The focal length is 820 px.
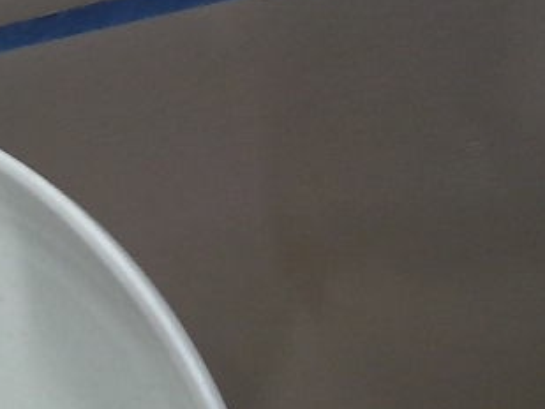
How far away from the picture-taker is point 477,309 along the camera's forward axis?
0.251 m

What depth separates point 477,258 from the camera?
25.0 centimetres

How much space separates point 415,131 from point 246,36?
63 mm

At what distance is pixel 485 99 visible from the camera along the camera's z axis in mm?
244

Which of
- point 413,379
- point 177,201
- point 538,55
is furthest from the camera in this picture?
point 177,201

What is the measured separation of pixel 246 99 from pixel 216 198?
3.5 centimetres

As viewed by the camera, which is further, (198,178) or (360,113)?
(198,178)

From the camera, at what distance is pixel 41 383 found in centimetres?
21.6

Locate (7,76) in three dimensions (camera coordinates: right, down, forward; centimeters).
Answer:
(-10.0, -4.8, 30.0)

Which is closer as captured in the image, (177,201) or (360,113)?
(360,113)

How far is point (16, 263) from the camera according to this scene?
0.227 m

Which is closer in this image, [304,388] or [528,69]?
[528,69]

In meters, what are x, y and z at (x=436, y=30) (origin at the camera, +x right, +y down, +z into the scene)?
(0.048, -0.052, 0.247)

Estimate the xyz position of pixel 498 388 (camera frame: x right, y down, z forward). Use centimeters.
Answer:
(6.7, 5.5, 25.1)

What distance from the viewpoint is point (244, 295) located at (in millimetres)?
276

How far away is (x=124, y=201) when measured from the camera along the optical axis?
287 millimetres

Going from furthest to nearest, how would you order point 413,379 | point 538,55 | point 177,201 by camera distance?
point 177,201 > point 413,379 > point 538,55

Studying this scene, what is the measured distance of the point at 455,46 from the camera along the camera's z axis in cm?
24.6

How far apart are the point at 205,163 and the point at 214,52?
0.123ft

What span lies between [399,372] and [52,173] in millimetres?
142

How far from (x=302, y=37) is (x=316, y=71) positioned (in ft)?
0.038

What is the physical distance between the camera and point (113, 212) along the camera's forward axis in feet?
0.947
